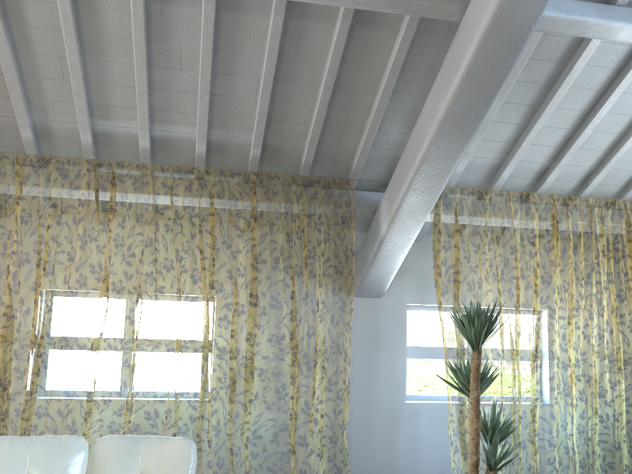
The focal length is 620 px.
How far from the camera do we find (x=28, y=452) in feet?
8.81

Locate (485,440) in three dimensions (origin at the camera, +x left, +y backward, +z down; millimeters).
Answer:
(-1121, -4082, 1343)

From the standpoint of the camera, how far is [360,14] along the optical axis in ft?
13.1

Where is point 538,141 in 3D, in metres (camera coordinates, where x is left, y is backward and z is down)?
(-1.81, -5.08, -0.78)

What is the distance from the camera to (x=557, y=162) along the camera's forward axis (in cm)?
526

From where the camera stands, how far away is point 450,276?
11378mm

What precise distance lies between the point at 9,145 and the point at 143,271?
5.87m

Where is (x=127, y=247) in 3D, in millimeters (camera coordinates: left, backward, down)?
(3221, -10508, 186)

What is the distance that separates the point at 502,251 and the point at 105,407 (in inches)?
280

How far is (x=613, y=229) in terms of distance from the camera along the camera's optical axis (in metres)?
12.0

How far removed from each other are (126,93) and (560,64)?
3.09 metres

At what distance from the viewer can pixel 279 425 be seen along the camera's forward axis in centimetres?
1009

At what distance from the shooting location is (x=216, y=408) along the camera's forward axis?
987cm

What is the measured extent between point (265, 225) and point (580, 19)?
304 inches

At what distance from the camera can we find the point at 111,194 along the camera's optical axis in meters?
15.2

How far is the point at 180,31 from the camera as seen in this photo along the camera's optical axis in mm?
4005

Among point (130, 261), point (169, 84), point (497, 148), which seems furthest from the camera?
point (130, 261)

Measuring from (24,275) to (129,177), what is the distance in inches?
94.1

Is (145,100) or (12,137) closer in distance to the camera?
(145,100)

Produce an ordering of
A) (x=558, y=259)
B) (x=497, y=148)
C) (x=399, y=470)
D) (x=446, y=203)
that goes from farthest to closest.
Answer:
(x=558, y=259) > (x=446, y=203) > (x=399, y=470) > (x=497, y=148)

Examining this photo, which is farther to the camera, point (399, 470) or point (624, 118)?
point (399, 470)

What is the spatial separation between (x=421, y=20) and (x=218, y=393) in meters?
7.48

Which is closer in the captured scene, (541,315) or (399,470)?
(399,470)
